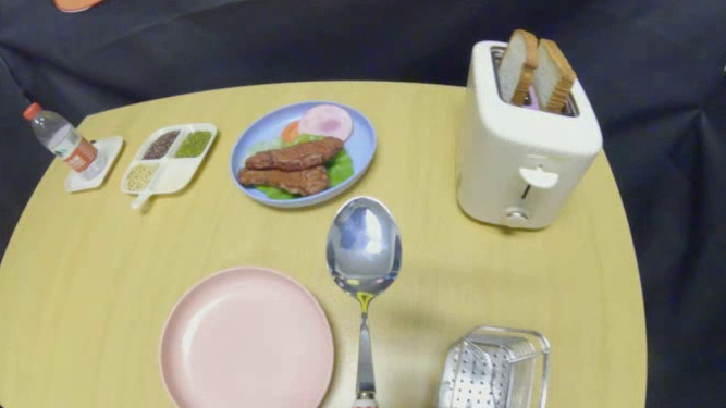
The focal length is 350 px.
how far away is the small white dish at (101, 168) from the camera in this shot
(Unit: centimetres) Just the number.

51.4

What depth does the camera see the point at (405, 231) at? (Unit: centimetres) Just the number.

41.4

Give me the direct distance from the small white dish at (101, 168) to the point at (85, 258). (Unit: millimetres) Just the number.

204

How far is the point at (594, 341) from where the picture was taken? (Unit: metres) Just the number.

0.307

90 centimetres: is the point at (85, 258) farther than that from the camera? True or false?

false

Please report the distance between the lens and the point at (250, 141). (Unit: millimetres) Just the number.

492

